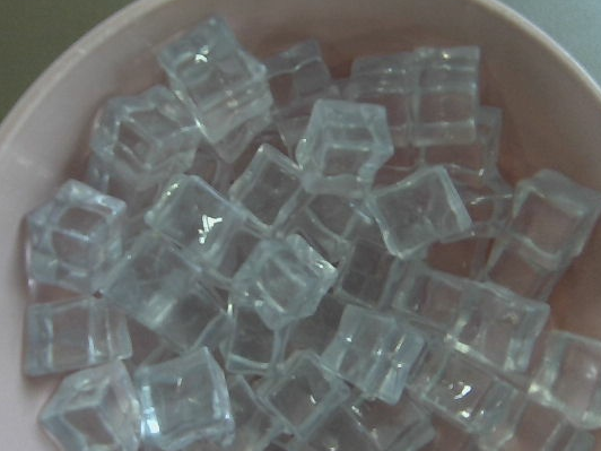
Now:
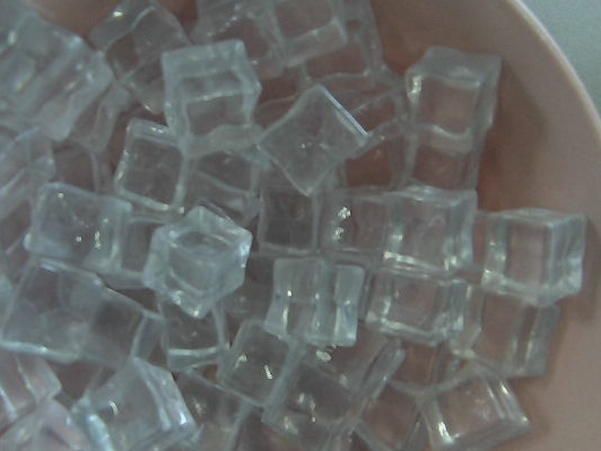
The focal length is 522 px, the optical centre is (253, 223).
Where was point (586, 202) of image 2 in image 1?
out of view
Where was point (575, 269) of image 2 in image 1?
out of view
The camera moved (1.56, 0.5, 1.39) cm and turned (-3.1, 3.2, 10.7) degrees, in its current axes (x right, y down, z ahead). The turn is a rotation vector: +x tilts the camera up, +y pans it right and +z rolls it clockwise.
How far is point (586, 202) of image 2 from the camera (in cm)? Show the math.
Match in image 1: out of view, so can't triangulate
Depth ~ 15.2 cm
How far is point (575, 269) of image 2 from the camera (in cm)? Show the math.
Match in image 1: out of view, so can't triangulate
Depth ~ 15.3 cm
